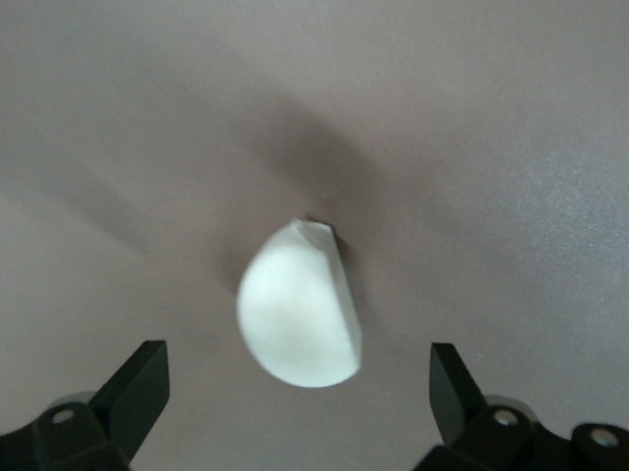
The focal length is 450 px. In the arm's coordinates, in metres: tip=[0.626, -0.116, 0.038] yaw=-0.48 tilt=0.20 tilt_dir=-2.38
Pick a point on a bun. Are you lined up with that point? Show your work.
Bun: pixel (300, 305)
Spot straight below the gripper: (301, 356)
Gap right in the image ≈ 0.001 m
Gap up in the image ≈ 0.022 m
Image right, in the arm's axes = (cos(yaw), sin(yaw)) = (cos(-0.48), sin(-0.48)) = (0.887, -0.462)
Image up, in the arm's axes = (-sin(yaw), cos(yaw)) = (0.462, 0.887)
Move = gap right * image right + gap up * image up = 0.001 * (0.887, -0.462) + 0.022 * (0.462, 0.887) = (0.011, 0.019) m
New position = tip + move = (0.626, -0.116) + (0.011, 0.019) = (0.637, -0.097) m
Length of the move = sqrt(0.011^2 + 0.019^2) = 0.022 m
Lined up (within 0.02 m)? 0.022 >= 0.02, so no
